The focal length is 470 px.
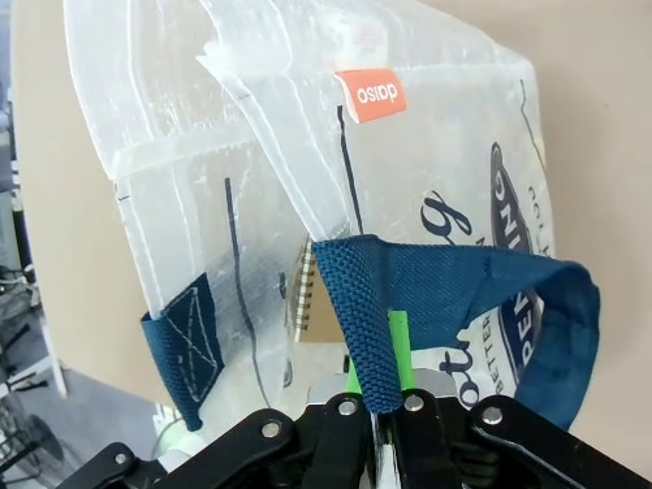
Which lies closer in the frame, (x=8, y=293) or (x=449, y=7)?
(x=449, y=7)

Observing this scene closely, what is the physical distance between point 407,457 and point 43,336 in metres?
2.562

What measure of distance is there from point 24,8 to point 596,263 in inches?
29.63

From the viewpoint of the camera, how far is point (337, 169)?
0.112 metres

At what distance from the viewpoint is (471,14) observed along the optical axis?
1.074 feet

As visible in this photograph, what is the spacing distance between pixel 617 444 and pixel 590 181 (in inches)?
10.53

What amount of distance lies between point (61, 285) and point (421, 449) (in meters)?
0.662

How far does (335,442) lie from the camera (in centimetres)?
9.3

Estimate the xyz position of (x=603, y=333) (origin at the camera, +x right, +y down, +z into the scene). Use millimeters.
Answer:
(242, 79, 357)

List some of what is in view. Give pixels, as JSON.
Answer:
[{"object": "dark navy woven strap handle", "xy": [542, 332]}, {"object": "flat brown paper-coloured packet", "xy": [316, 312]}]

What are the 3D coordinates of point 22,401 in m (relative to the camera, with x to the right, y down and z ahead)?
(-1.807, 0.938, 2.284)

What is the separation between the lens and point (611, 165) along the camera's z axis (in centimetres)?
32.0

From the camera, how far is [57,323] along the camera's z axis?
0.646 m

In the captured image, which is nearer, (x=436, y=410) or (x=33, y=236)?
(x=436, y=410)

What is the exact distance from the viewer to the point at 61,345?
662 millimetres

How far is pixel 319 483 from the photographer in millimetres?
82

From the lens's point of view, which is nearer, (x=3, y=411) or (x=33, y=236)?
(x=33, y=236)

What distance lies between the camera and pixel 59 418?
7.280 feet
